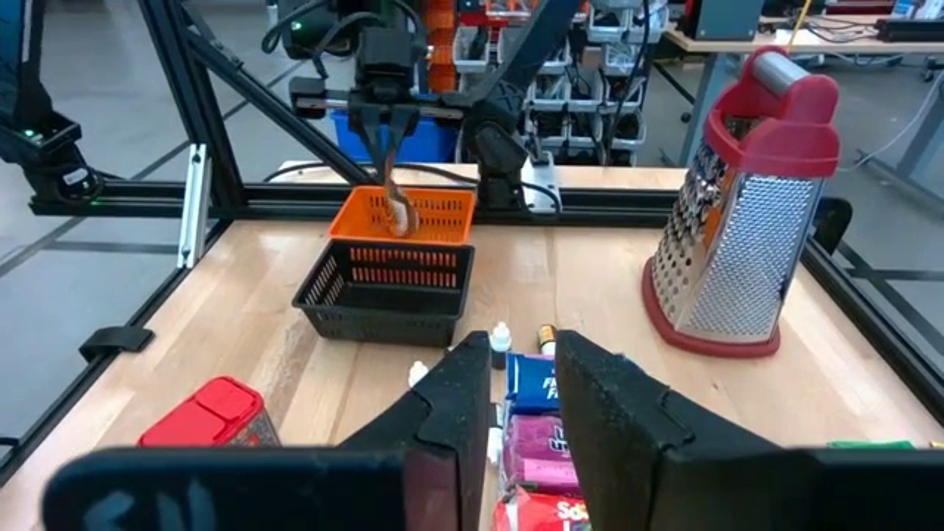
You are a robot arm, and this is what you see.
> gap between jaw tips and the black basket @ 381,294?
42.5 cm
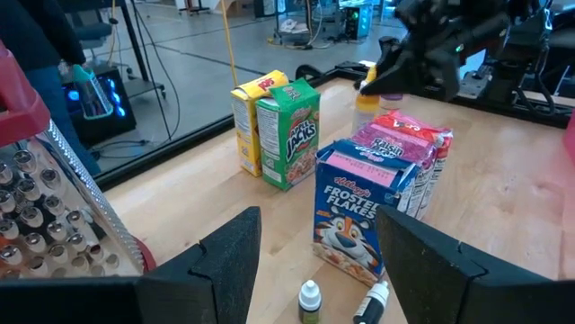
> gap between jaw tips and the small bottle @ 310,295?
14.3 cm
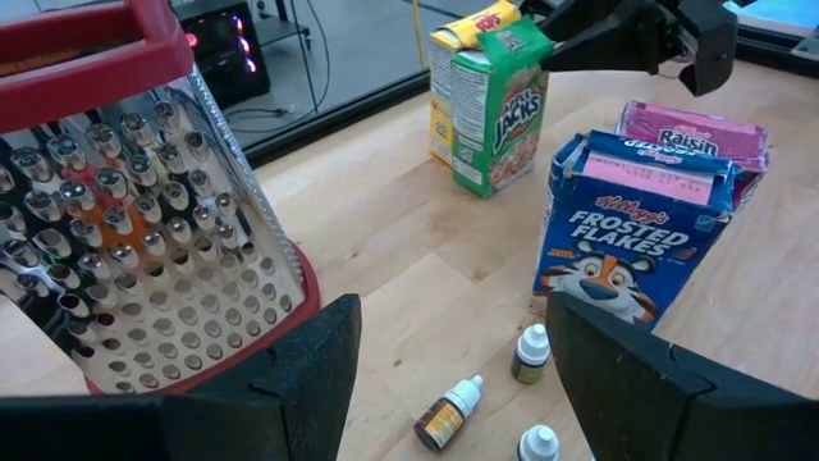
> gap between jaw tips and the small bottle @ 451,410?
13.7 cm
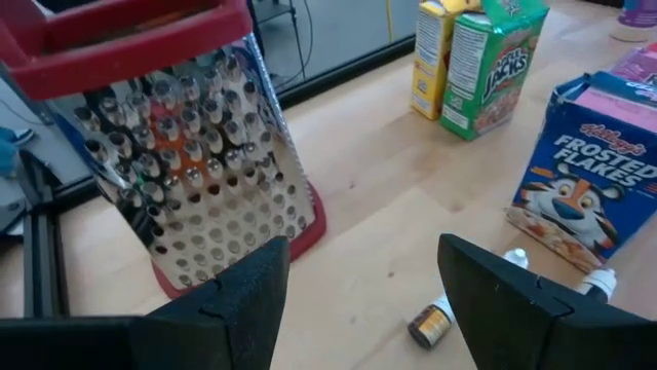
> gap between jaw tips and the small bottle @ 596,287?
20.4 cm
